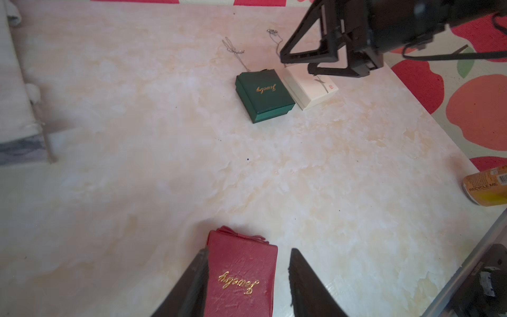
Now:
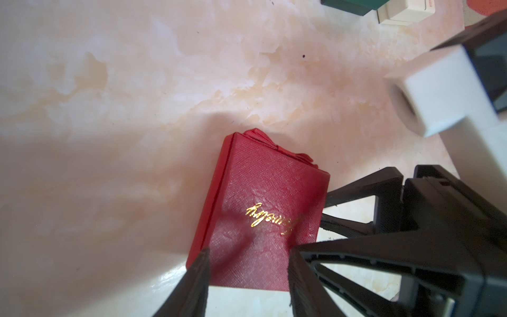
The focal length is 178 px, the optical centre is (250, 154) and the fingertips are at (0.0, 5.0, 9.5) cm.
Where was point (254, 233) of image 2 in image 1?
[225, 293]
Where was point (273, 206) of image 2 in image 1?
[237, 273]
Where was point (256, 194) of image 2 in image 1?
[224, 267]
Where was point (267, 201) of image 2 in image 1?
[233, 270]
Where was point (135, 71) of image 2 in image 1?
[150, 213]
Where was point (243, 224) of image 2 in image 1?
[217, 287]
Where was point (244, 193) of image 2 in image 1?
[216, 266]
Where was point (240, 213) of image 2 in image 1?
[215, 280]
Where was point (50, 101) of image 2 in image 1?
[114, 243]
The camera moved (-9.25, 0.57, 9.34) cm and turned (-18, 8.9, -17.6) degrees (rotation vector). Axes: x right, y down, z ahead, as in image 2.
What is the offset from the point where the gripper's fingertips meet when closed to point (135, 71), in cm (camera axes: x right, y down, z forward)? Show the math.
Match in image 1: (150, 213)
Lens distortion: small, but non-square pixels can throw off triangulation
Estimated depth ≈ 11.8 cm
Right of the camera ≈ -7.7 cm
Down from the camera ≈ -5.1 cm
From the fingertips = (right, down, depth) − fingertips = (-7.7, -5.1, 11.8) − (0.0, 5.0, 9.5) = (-7.7, -10.1, 2.3) cm
Between the fingers? no
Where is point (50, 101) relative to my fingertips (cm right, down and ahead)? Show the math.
Match in image 1: (114, 243)
Lens distortion: small, but non-square pixels can throw off triangulation
Estimated depth ≈ 10.0 cm
Right of the camera ≈ -11.2 cm
Down from the camera ≈ -2.8 cm
From the fingertips = (right, down, depth) − fingertips = (-11.2, -2.8, 10.0) − (0.0, 5.0, 9.5) = (-11.2, -7.8, 0.5) cm
Between the fingers? no
